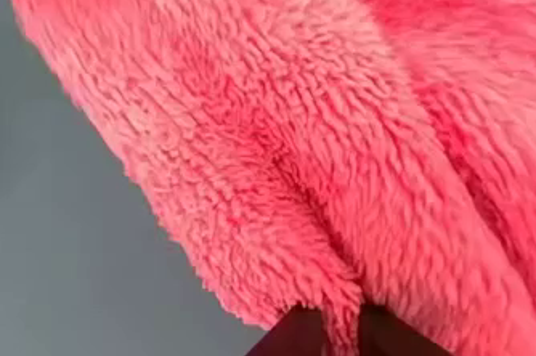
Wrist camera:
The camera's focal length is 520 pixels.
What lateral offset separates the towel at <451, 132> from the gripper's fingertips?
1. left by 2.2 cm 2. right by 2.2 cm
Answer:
2.
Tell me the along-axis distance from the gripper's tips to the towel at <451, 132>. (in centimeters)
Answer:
0.6 cm
